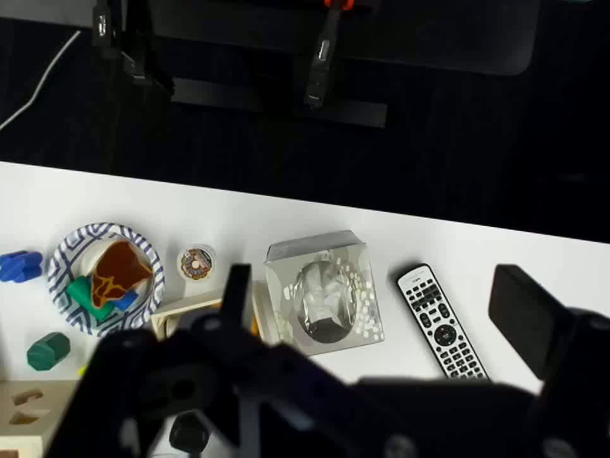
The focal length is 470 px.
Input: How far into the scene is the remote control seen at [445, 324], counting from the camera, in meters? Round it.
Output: About 0.61 m from the camera.
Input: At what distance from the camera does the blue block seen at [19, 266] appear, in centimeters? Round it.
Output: Estimated at 58 cm.
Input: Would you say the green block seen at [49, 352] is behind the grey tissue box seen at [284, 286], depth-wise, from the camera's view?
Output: Yes
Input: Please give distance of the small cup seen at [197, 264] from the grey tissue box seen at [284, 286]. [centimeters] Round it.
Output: I'd say 16 cm.
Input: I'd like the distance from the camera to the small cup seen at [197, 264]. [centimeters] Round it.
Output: Roughly 61 cm from the viewpoint.
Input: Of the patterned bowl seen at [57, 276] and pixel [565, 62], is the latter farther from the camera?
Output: Yes
